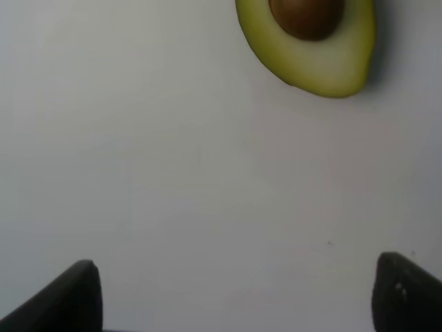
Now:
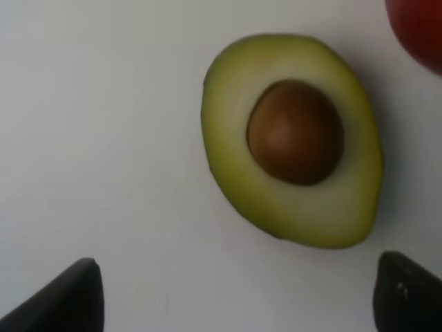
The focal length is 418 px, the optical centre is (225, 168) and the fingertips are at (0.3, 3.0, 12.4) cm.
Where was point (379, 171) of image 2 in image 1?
[372, 34]
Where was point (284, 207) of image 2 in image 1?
[295, 59]
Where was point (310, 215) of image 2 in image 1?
[315, 67]
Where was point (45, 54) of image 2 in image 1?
out of view
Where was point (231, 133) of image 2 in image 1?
out of view
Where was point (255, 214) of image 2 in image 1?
[272, 64]
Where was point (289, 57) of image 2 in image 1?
out of view
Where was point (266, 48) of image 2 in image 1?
out of view
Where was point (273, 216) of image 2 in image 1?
[286, 66]
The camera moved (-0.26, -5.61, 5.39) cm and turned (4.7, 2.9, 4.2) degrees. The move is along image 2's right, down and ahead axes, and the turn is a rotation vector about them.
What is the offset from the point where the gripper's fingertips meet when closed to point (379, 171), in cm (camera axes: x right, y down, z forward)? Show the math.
Same point in image 1: (372, 34)
Lens distortion: small
Corrected for the turn = (372, 34) rotated by (-4.7, -2.9, -4.2) degrees = (337, 64)
Disparity in y = 64 - 171 = -107 px
Pixels from centre = 64 - 168 = -104 px
Depth = (focal length * move down - pixels from centre * move ahead) / disparity = (418 * (-5.61) - (-104) * 5.39) / (-107) = (-2344.98 - (-560.56)) / (-107) = -1784.42 / (-107) = 16.7 cm
Right of the camera = (x - centre x) * depth / focal length = (379 - 225) * 16.7 / 418 = 6.2 cm
Down from the camera = (y - centre y) * depth / focal length = (171 - 168) * 16.7 / 418 = 0.1 cm
Offset = (right, down, depth) - fingertips = (6.2, 0.1, 16.7) - (0.3, 3.0, 12.4) = (5.9, -2.9, 4.3) cm
Between the fingers? no
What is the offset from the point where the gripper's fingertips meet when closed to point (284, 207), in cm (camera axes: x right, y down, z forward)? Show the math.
Same point in image 1: (295, 59)
Lens distortion: small
Corrected for the turn = (295, 59) rotated by (-4.7, -2.9, -4.2) degrees = (266, 92)
Disparity in y = 92 - 207 = -115 px
Pixels from centre = 92 - 168 = -76 px
Depth = (focal length * move down - pixels from centre * move ahead) / disparity = (418 * (-5.61) - (-76) * 5.39) / (-115) = (-2344.98 - (-409.64)) / (-115) = -1935.34 / (-115) = 16.8 cm
Right of the camera = (x - centre x) * depth / focal length = (284 - 225) * 16.8 / 418 = 2.4 cm
Down from the camera = (y - centre y) * depth / focal length = (207 - 168) * 16.8 / 418 = 1.6 cm
Offset = (right, down, depth) - fingertips = (2.4, 1.6, 16.8) - (0.3, 3.0, 12.4) = (2.1, -1.4, 4.4) cm
Between the fingers? no
